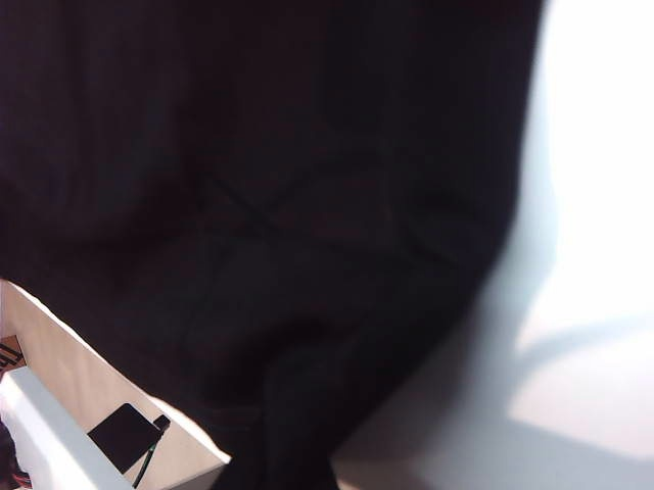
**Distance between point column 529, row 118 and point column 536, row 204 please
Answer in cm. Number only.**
1.6

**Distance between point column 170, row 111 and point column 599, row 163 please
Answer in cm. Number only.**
12.7

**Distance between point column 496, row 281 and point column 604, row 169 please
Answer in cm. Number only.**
2.9

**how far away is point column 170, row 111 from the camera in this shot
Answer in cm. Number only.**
15.3

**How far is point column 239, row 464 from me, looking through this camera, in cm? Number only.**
7.9

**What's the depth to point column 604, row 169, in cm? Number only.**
7.8

